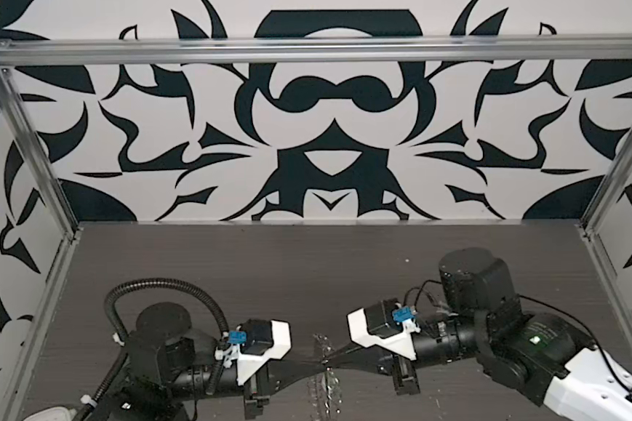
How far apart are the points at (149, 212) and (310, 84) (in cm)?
48.0
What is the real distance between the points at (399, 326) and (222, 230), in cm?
75.0
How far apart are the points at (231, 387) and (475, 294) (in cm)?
28.7
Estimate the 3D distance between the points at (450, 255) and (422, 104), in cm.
55.8
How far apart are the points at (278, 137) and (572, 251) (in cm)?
69.3
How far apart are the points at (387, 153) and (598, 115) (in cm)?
41.4
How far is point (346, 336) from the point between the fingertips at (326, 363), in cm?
10.5
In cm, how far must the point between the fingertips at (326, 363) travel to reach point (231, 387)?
11.5
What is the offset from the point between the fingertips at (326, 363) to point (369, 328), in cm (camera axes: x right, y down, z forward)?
4.0, -5.2, -10.6
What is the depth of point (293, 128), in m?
1.089
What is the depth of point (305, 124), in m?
1.080
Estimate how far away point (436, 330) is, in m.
0.606
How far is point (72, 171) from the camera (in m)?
1.157
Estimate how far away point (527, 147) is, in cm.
113.0
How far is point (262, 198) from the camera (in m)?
1.223
